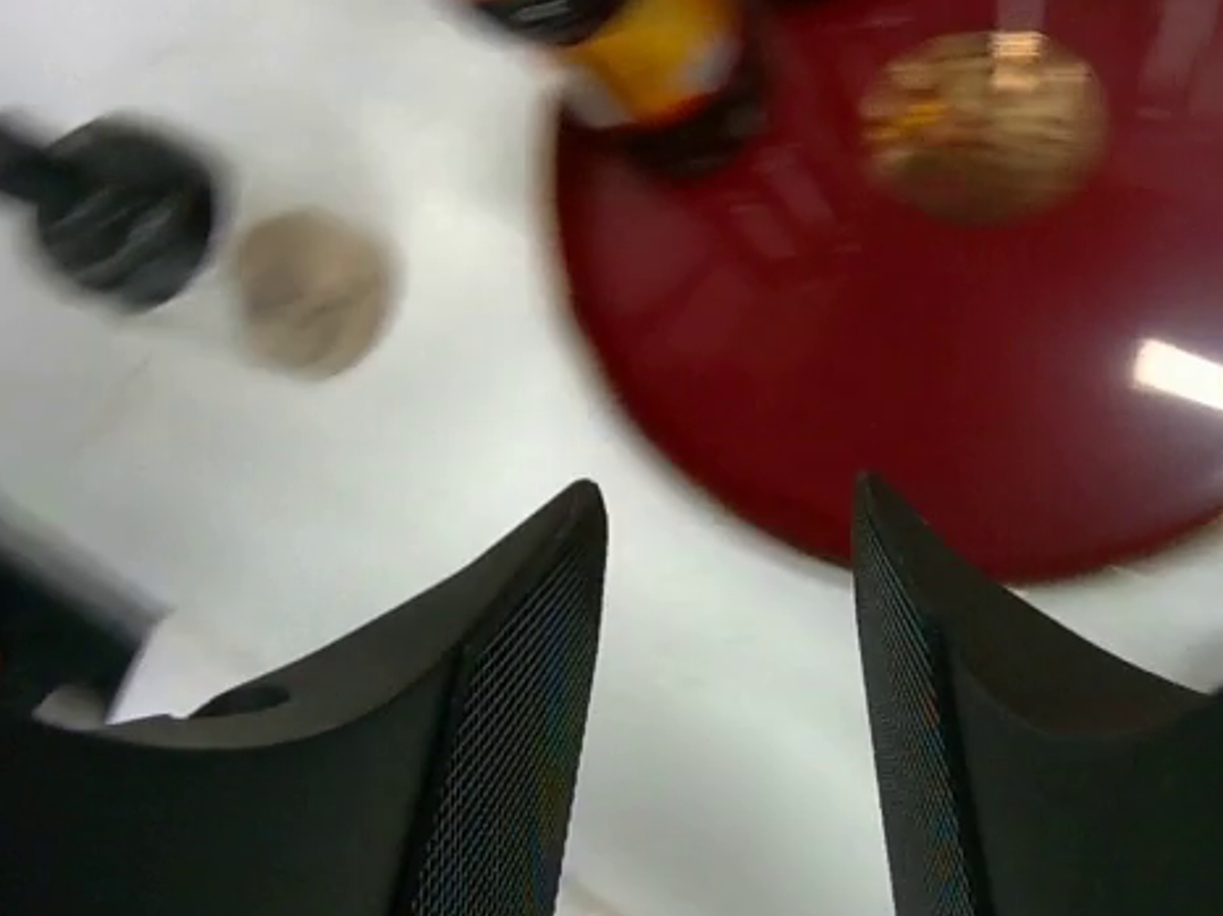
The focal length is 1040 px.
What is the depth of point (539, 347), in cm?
37.5
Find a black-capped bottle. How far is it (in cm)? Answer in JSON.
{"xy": [101, 200], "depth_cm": 30.1}
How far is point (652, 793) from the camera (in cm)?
32.9
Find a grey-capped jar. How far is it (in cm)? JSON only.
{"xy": [313, 290], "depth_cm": 38.2}
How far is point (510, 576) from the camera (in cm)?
10.5
